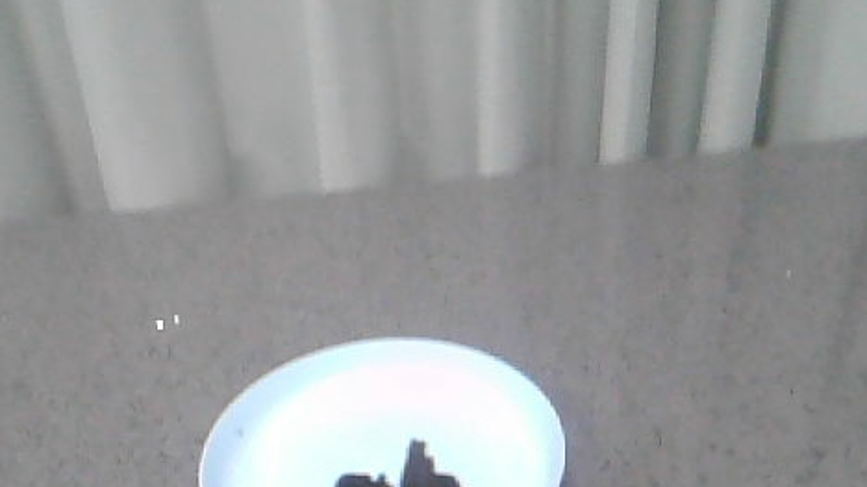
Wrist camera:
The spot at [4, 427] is 0.0 centimeters above the table.
